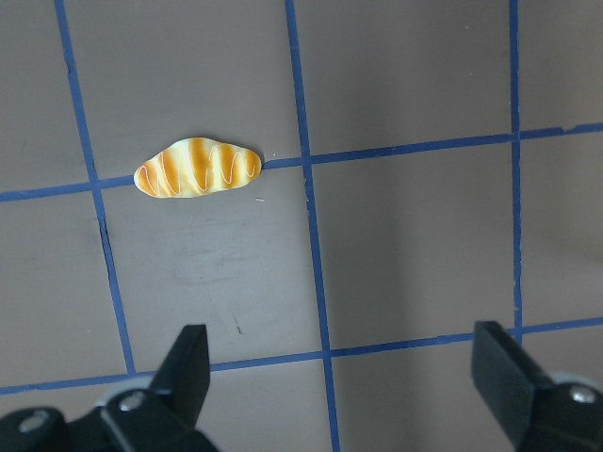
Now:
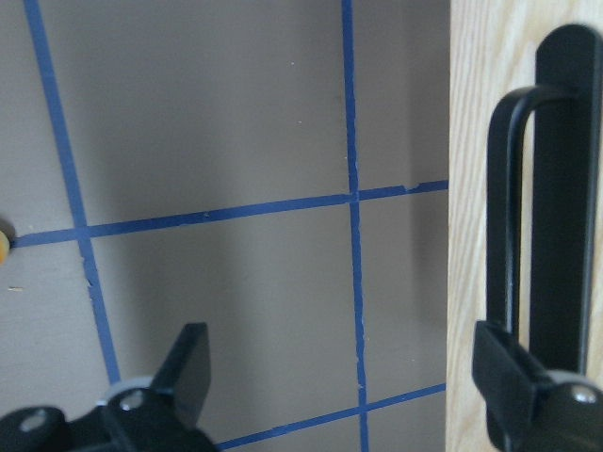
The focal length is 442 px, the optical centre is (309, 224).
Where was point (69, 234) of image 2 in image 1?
[298, 160]
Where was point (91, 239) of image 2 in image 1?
[312, 165]
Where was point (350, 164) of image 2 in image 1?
[512, 108]
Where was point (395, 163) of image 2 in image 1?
[553, 107]
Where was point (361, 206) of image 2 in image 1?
[522, 145]
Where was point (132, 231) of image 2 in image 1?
[340, 160]
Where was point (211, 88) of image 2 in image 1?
[403, 49]
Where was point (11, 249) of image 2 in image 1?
[261, 170]
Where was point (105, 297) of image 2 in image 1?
[318, 210]
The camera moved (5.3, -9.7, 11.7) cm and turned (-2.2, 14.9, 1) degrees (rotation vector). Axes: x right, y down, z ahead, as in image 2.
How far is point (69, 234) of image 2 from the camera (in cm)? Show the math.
Match in image 1: (298, 160)
Lens distortion: small
Without the rotation = (298, 160) rotated by (2.2, -14.9, -1) degrees = (178, 141)
Shift in x = 178 - 69 = 109 px
Pixels from centre = 178 - 309 = -131 px
Depth = (focal length * move right - pixels from centre * move ahead) / shift = (442 * 5.3 - (-131) * 11.7) / 109 = (2342.6 - (-1532.7)) / 109 = 3875.3 / 109 = 35.6 cm
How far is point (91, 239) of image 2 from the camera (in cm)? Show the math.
Match in image 1: (312, 165)
Lens distortion: small
Without the rotation = (312, 165) rotated by (2.2, -14.9, -1) degrees = (193, 146)
Shift in x = 193 - 91 = 102 px
Pixels from centre = 193 - 309 = -116 px
Depth = (focal length * move right - pixels from centre * move ahead) / shift = (442 * 5.3 - (-116) * 11.7) / 102 = (2342.6 - (-1357.2)) / 102 = 3699.8 / 102 = 36.3 cm
